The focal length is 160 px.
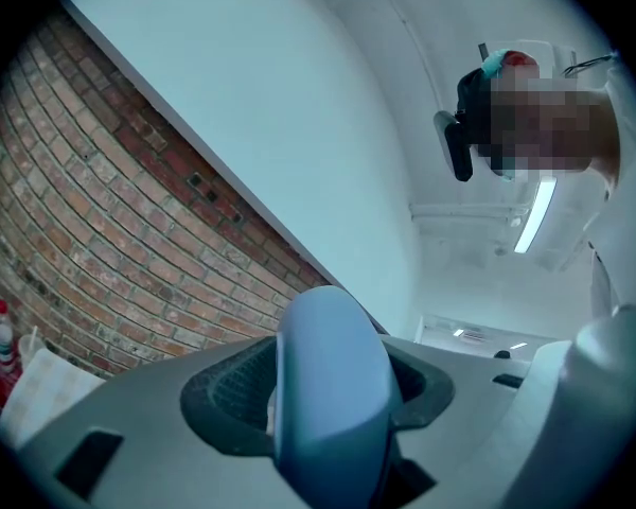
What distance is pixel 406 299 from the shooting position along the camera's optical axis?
2224mm

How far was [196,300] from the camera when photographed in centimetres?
49.4

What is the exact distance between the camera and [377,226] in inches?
47.28

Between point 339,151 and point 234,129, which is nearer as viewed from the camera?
point 234,129

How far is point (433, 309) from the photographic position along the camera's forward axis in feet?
9.992

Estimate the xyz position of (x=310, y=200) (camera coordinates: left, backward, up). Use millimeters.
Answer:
(34, -669, 231)

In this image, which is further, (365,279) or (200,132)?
(365,279)

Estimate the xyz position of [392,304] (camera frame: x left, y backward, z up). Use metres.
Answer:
(-0.862, -1.694, -0.581)

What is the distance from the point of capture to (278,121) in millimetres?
512

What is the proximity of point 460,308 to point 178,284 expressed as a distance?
4.396m

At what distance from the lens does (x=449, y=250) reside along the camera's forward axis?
2478mm

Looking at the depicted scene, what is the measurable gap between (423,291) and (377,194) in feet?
10.161

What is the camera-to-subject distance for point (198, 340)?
1.624 ft

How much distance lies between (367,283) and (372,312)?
0.325m

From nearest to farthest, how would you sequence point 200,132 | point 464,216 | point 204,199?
point 200,132 → point 204,199 → point 464,216

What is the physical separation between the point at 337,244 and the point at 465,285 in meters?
3.495

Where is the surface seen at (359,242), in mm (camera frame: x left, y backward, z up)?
(-269, -1006, 79)

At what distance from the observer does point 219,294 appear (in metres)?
0.560

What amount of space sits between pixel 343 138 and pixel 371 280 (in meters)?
0.990

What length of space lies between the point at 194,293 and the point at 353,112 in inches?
53.00

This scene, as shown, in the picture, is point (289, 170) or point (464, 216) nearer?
point (289, 170)

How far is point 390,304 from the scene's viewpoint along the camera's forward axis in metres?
1.626

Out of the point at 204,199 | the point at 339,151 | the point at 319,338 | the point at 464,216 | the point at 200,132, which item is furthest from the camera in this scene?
the point at 464,216
